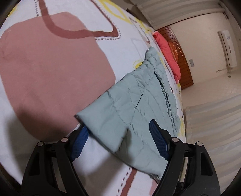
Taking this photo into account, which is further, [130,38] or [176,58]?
[176,58]

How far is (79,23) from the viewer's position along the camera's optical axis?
128mm

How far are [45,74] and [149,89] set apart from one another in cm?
23.7

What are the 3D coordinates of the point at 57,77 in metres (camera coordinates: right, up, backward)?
(-0.075, 0.024, -0.090)

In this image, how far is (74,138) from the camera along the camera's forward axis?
71mm

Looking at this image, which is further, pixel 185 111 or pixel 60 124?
pixel 185 111

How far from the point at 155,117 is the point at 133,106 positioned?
107mm

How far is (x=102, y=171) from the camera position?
0.093 m

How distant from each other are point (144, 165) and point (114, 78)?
167 mm

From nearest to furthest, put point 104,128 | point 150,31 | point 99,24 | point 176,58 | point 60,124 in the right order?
point 60,124 < point 104,128 < point 99,24 < point 150,31 < point 176,58

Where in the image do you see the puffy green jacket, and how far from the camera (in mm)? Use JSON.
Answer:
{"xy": [135, 105], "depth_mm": 175}

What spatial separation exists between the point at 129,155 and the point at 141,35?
1.964ft

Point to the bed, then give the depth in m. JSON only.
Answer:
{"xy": [52, 68], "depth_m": 0.086}

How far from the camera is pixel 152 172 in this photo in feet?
0.430

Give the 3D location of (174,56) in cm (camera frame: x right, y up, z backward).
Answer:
(87.9, 67.8, -122.8)

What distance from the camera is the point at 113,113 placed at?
0.419ft

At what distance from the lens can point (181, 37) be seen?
125.3 centimetres

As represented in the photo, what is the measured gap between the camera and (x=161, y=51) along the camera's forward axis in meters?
1.114

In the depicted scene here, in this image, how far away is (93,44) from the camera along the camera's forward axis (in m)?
0.149
